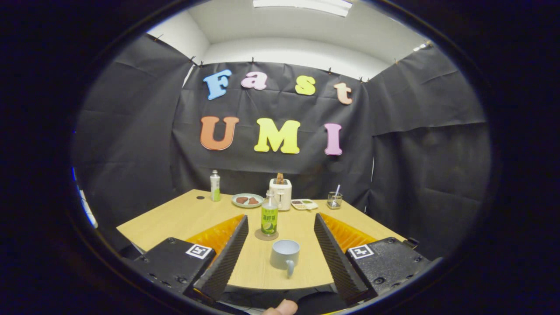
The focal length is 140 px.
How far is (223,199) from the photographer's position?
82.7cm

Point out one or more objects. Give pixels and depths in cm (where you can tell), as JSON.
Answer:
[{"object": "plate", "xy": [248, 200], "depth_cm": 85.3}, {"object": "white toaster", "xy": [281, 192], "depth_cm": 73.8}, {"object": "light wood table", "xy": [174, 218], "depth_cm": 41.8}, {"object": "pale blue cup", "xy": [285, 255], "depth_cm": 26.9}, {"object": "coaster", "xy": [267, 236], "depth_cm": 45.9}, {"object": "glass", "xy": [334, 200]}]

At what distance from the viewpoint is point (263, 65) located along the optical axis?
105.2 cm

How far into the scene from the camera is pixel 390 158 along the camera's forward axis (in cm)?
93.0

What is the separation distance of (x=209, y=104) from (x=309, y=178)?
42.81 inches

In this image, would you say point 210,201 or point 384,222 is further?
point 384,222

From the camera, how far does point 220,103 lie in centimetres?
99.4

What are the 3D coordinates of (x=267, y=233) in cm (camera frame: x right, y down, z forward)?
(-6.6, 32.7, 47.7)

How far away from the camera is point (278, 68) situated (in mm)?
1071

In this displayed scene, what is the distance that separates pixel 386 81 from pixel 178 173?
2.048 meters

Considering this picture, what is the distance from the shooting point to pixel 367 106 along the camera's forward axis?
1157 millimetres

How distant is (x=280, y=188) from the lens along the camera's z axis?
74.9 cm

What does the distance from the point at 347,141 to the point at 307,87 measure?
2.181 feet

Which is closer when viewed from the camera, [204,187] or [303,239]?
[303,239]

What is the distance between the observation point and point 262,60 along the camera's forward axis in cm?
105.3

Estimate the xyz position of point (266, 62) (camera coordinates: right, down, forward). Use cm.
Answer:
(-17.1, -111.0, 105.4)

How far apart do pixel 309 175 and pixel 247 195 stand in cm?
50.7

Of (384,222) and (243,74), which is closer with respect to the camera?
(384,222)
